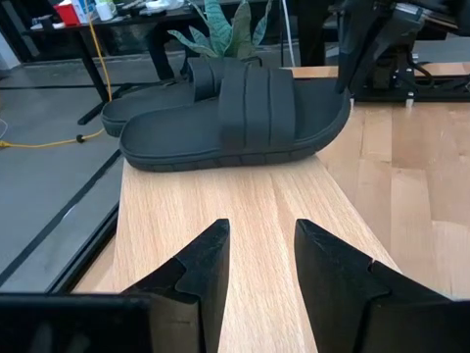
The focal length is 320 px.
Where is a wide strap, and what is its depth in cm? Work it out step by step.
Position in the image: (257, 97)
Edges: (218, 108), (295, 108)
Apparent size = 295 - 218 = 77 px
Real size ≈ 7.1 cm
Distance from the camera = focal length * real size / apparent size = 320 * 7.1 / 77 = 29.5 cm
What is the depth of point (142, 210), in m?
0.298
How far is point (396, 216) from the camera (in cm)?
42.0
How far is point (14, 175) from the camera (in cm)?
235.4
